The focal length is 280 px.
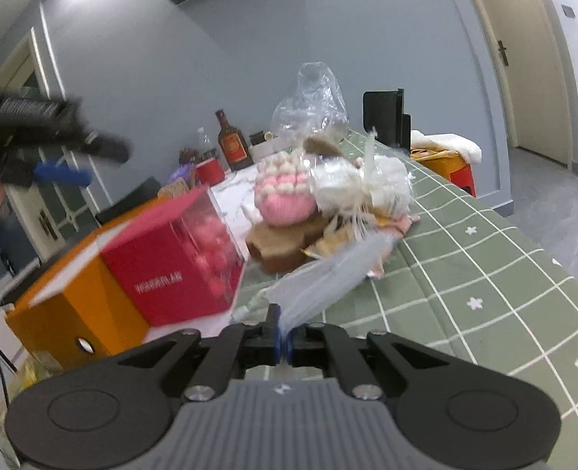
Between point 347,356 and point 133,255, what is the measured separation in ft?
0.857

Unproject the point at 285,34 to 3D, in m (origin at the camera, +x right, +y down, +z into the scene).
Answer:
(-0.011, -0.841, 0.987)

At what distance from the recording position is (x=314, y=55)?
1027mm

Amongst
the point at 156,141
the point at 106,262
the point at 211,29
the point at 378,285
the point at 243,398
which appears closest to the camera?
the point at 243,398

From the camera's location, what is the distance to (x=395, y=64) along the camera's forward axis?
103.0 centimetres

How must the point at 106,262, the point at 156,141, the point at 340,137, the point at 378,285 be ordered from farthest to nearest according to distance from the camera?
the point at 156,141 → the point at 340,137 → the point at 106,262 → the point at 378,285

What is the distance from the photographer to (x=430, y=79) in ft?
3.442

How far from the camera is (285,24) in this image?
0.964 m

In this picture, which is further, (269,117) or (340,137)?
(269,117)

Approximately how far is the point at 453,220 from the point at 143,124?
1.315 m

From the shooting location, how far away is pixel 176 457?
0.112ft

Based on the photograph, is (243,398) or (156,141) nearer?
(243,398)

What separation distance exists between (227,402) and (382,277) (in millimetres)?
224

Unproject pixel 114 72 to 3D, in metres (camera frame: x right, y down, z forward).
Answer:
(-0.826, -0.784, 1.014)

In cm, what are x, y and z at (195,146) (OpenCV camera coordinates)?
(-42.0, -40.0, 119.4)

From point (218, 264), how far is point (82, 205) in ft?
5.437

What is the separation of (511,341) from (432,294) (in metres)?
0.081

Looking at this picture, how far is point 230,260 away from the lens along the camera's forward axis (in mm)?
341

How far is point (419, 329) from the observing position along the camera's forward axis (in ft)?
0.613

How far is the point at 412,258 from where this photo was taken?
0.258m

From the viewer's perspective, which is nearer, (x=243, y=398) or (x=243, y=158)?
(x=243, y=398)

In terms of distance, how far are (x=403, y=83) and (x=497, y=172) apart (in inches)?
28.47

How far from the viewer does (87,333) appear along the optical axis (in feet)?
0.740
